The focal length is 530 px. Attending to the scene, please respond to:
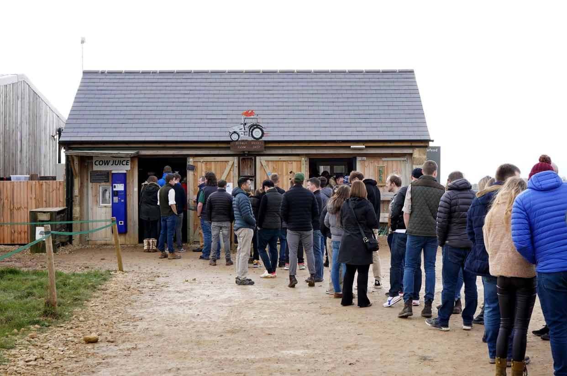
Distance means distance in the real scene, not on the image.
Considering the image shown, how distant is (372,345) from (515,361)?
60.1 inches

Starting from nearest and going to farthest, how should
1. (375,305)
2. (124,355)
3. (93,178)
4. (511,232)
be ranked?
(511,232) < (124,355) < (375,305) < (93,178)

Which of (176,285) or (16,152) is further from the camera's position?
(16,152)

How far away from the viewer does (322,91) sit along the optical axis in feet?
53.7

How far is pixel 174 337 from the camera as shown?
5824 mm

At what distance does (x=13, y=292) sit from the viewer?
754cm

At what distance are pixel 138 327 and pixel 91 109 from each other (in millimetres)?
10501

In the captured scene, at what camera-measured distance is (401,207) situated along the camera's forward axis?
7.10m

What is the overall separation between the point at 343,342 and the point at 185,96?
38.9 feet

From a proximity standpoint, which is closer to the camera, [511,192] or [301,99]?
[511,192]

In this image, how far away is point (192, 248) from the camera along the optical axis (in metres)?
13.6

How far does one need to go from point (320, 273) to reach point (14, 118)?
15.1m

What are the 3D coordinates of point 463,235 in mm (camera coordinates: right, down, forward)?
(1965, 516, 5758)

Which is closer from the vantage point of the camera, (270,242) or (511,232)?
(511,232)

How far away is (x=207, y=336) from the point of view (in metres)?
5.86

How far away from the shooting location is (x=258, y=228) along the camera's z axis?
973 cm

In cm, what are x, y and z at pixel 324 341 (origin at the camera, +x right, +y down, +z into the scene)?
(44, 162, 558)

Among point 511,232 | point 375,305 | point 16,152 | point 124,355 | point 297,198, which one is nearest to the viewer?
point 511,232

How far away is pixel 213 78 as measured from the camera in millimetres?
16750

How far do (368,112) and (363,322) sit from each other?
9897mm

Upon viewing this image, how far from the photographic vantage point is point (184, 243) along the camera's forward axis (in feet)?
48.0

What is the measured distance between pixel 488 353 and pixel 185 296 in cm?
453

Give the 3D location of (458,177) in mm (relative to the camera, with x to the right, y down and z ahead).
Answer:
(2039, -120, 6145)
